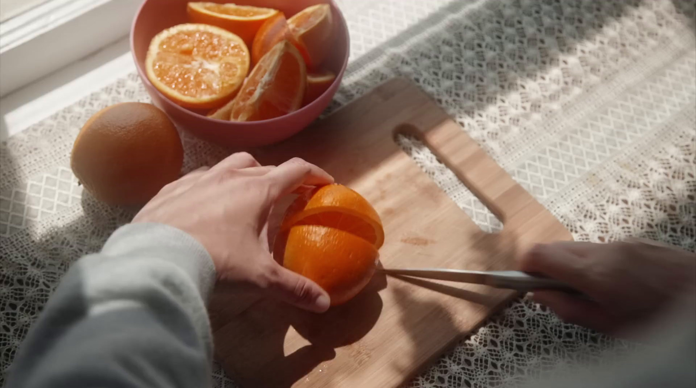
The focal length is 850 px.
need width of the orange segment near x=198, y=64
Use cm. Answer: 7.6cm.
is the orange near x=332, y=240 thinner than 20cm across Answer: Yes.
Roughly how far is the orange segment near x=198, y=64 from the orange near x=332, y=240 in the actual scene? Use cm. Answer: 18.0cm.
